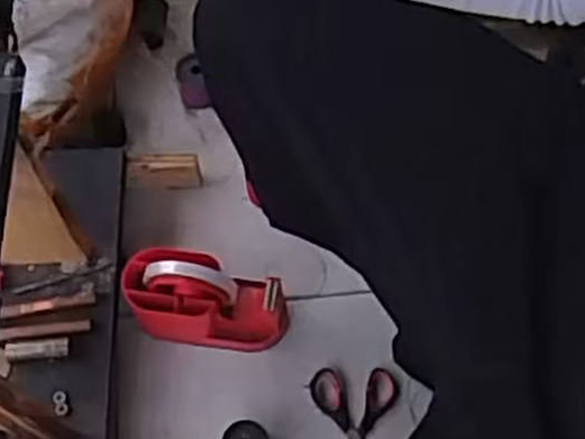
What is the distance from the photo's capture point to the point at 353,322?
35.37 inches

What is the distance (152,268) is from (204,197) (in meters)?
0.148

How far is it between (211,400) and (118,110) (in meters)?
0.334

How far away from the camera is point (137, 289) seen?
2.752ft

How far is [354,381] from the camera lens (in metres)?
0.875

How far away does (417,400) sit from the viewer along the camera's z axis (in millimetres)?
869

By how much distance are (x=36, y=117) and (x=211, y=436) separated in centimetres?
36.4

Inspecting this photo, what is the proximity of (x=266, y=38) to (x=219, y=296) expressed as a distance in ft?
0.897

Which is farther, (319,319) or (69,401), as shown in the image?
(319,319)

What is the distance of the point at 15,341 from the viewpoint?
82.1cm

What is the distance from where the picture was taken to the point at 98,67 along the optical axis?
94.6cm

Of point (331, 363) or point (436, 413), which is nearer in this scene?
point (436, 413)

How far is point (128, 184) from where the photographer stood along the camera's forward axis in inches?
36.91

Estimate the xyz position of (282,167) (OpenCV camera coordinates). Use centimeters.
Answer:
(-0.7, -3.7, 64.6)

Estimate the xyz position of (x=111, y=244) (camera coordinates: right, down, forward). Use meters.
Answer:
(-0.176, 0.024, 0.876)

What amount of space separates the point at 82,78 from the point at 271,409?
1.277ft

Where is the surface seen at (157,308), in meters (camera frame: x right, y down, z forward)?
(-0.125, 0.083, 0.837)

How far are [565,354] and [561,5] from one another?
0.212 m

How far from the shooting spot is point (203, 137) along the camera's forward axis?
3.282 feet

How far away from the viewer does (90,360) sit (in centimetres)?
82.7

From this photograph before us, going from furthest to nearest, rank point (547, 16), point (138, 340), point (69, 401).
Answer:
point (138, 340) → point (69, 401) → point (547, 16)

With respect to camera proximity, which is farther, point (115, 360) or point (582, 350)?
point (115, 360)

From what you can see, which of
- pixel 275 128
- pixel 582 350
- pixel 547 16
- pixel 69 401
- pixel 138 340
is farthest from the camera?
pixel 138 340
